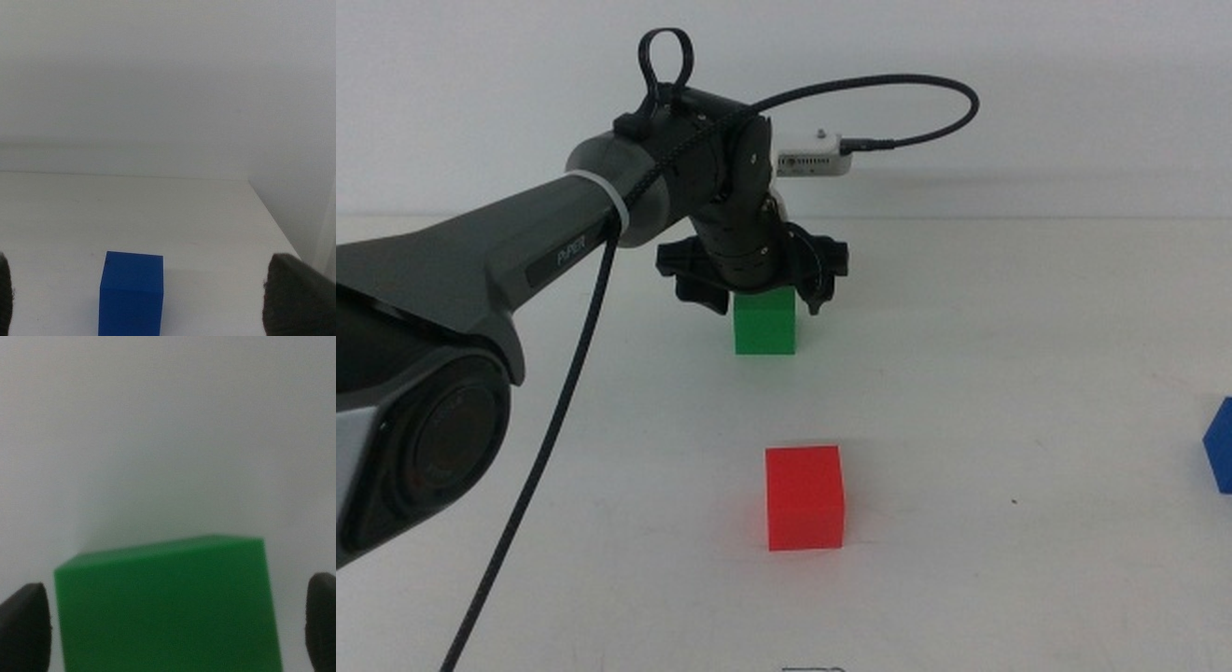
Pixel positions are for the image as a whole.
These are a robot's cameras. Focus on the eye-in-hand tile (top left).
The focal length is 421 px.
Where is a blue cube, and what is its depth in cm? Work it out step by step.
Location: (132, 291)
Endpoints: (99, 293), (162, 295)
Size in pixels = sqrt((162 - 99)^2 + (295 - 293)^2) = 63 px
Actual size: about 4.9 cm
Distance from the camera = focal length * actual size / size in pixels = 421 * 4.9 / 63 = 32.7 cm
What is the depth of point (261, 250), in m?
0.484
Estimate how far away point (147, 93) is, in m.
0.615
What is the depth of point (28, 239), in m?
0.484
